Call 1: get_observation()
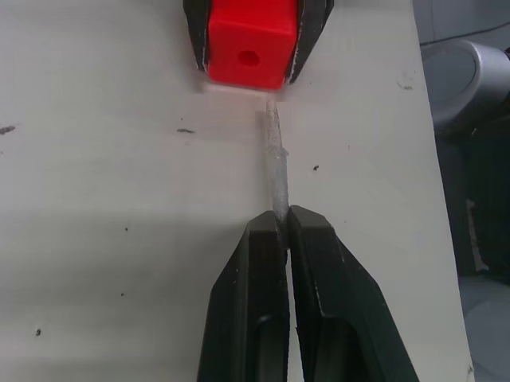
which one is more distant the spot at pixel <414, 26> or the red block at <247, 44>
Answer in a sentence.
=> Of the spot at pixel <414, 26> and the red block at <247, 44>, the camera is farther from the spot at pixel <414, 26>.
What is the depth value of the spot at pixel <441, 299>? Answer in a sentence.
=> The spot at pixel <441, 299> is at a depth of 10.9 cm.
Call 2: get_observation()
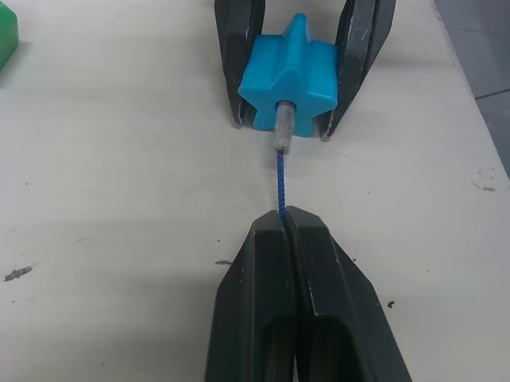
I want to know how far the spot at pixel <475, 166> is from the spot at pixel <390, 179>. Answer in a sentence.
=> Going straight from the spot at pixel <475, 166> to the spot at pixel <390, 179> covers 3.4 cm.
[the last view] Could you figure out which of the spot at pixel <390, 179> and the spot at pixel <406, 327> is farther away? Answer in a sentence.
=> Of the spot at pixel <390, 179> and the spot at pixel <406, 327>, the one with the larger depth is the spot at pixel <390, 179>.
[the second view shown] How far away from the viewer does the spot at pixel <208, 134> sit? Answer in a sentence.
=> The range from the camera to the spot at pixel <208, 134> is 11.8 cm.
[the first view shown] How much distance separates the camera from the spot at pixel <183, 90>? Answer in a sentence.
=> Relative to the camera, the spot at pixel <183, 90> sits at a depth of 12.0 cm.
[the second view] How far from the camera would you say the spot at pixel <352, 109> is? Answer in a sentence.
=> The camera's distance to the spot at pixel <352, 109> comes out to 12.7 cm.
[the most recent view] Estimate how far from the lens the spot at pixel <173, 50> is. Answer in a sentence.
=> The spot at pixel <173, 50> lies at roughly 14.0 cm from the camera.
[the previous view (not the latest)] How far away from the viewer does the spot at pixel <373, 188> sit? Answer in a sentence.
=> The spot at pixel <373, 188> appears at a camera distance of 11.8 cm.
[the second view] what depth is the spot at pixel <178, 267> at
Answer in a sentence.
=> From the lens, the spot at pixel <178, 267> is about 9.5 cm away.
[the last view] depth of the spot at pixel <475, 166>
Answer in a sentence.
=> The range from the camera to the spot at pixel <475, 166> is 11.6 cm.
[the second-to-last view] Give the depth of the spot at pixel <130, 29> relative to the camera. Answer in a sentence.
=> The estimated depth of the spot at pixel <130, 29> from the camera is 12.6 cm.
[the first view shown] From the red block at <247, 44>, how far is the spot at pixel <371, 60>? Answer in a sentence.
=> distance from the red block at <247, 44> to the spot at pixel <371, 60> is roughly 6.5 cm
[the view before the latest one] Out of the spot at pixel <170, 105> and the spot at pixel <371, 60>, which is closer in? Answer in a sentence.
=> For the spot at pixel <170, 105> versus the spot at pixel <371, 60>, closer to the camera is the spot at pixel <170, 105>.
